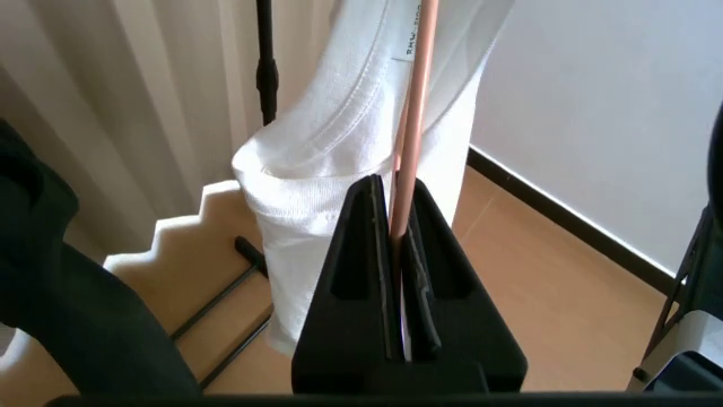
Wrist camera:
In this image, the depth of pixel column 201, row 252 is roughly 122 centimeters.
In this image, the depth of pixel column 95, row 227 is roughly 98 centimeters.
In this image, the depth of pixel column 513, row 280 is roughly 137 centimeters.
